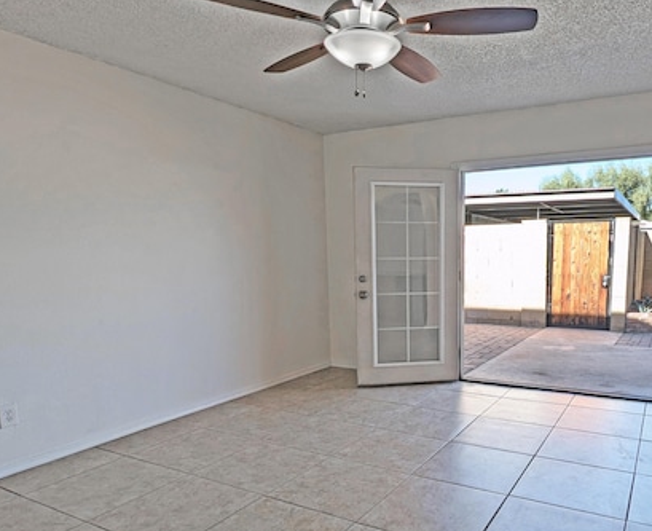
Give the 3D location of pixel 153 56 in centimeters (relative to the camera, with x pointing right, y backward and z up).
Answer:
(-106, -328, 127)

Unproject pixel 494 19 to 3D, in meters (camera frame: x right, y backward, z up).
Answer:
(0.68, -2.18, 0.98)

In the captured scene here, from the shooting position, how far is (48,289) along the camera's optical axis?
305 centimetres

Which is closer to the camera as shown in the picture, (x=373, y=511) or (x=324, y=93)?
(x=373, y=511)

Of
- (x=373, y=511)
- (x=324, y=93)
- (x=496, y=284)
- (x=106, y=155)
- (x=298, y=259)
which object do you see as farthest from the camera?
(x=496, y=284)

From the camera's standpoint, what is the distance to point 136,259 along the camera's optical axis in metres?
3.56

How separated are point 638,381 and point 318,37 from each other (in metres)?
4.32

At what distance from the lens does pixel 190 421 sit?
3.75 meters

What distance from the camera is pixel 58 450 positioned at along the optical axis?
306 centimetres

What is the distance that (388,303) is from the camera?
15.8 feet

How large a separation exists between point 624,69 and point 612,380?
9.58 feet

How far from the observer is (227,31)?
2912mm

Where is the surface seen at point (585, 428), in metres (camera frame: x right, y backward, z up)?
(1.80, -3.52, -1.14)

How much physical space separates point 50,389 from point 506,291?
26.1ft

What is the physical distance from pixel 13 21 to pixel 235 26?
1.15 m

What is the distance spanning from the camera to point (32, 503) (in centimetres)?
250

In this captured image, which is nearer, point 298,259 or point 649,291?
point 298,259

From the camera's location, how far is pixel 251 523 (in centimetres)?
229

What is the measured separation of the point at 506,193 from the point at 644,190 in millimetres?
12995

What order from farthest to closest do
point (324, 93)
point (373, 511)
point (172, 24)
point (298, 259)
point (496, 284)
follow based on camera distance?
point (496, 284) → point (298, 259) → point (324, 93) → point (172, 24) → point (373, 511)

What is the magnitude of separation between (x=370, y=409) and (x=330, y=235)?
6.86 ft

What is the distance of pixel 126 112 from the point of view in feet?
11.6
